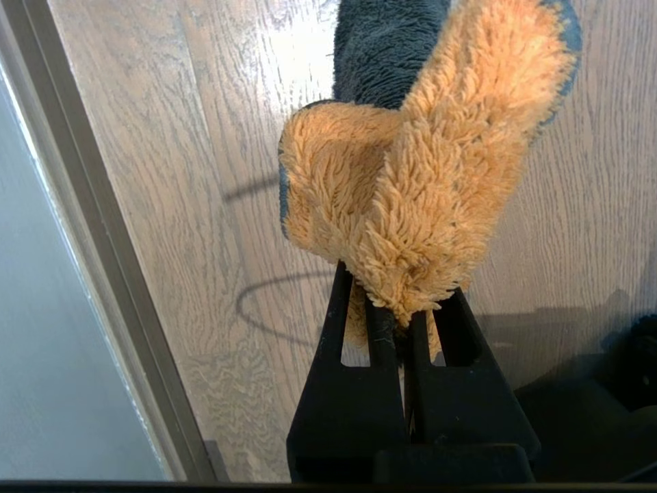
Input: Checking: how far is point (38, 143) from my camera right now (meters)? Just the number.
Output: 0.425
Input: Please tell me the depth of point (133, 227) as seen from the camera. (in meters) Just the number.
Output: 0.533
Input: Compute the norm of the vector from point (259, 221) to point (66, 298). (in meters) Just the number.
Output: 0.210
